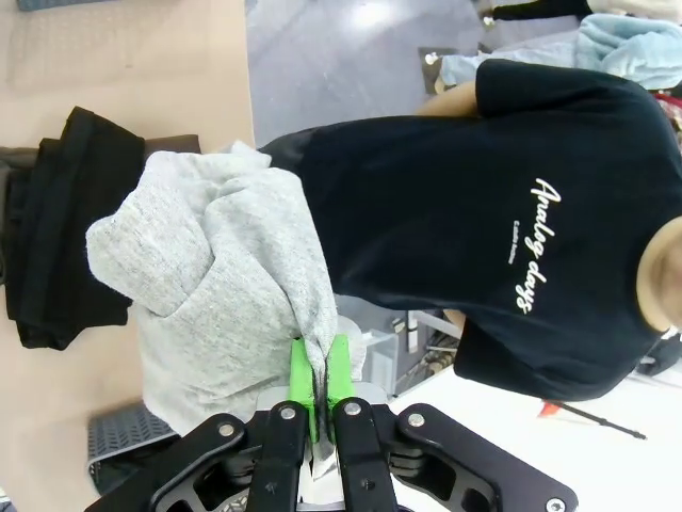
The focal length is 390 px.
Query: distance point (393, 378) and the black T-shirt seen at (469, 213)
Use cm. Just the number.
Result: 172.2
Query: What's the distance from my viewpoint to the black T-shirt seen at (469, 213) (cm)? Just the number.
Result: 43.5
Query: Distance of point (78, 16) from the lens (cm)? Just the number.
Result: 37.9
Query: How far off is point (141, 46) from whoever took this picture (cm)? Just the number.
Result: 45.0
Query: From where this photo was taken, how far away is point (436, 15) (cm)? Just the number.
Result: 197.3
Query: Given point (461, 410) and point (393, 378), return the one farther from the camera.
Result: point (393, 378)
Query: what is distance of point (541, 273) to the camera
Use cm. Just the number.
Result: 38.3
